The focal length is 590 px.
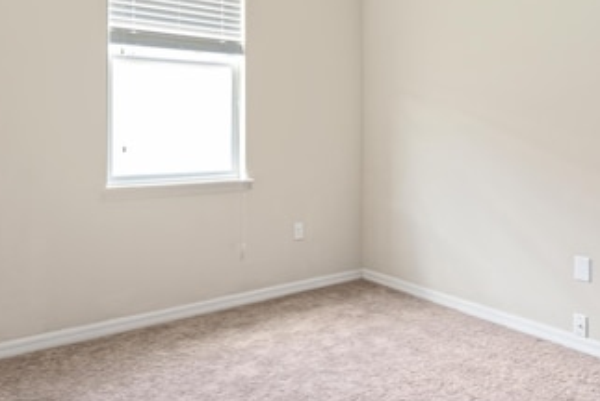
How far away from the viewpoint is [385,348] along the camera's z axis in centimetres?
322

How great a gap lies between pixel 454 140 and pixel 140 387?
2.31m

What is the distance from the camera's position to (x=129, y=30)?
10.9 feet

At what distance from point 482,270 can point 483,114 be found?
960 mm

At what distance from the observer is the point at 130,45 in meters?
3.36

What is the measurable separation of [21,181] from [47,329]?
806 mm

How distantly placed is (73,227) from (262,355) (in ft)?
4.07

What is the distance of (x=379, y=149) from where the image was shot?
4306mm

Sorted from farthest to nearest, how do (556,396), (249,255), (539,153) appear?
1. (249,255)
2. (539,153)
3. (556,396)

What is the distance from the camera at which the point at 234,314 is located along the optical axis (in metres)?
3.76

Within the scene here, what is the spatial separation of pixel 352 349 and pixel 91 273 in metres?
1.49

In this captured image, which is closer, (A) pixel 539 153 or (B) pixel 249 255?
(A) pixel 539 153

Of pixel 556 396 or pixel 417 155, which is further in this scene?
pixel 417 155

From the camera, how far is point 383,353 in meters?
3.14

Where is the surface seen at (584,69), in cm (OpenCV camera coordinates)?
(149, -69, 297)

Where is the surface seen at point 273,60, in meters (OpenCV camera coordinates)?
(-0.17, -0.96, 3.90)

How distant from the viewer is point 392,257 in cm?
430

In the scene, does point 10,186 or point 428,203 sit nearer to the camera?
point 10,186

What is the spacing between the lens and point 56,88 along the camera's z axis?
3.11 m

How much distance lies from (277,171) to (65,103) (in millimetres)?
1450

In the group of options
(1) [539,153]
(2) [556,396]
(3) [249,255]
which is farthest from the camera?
(3) [249,255]

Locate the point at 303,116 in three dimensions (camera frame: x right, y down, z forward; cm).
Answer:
(3, -61, 409)

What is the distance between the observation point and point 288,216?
4120 millimetres
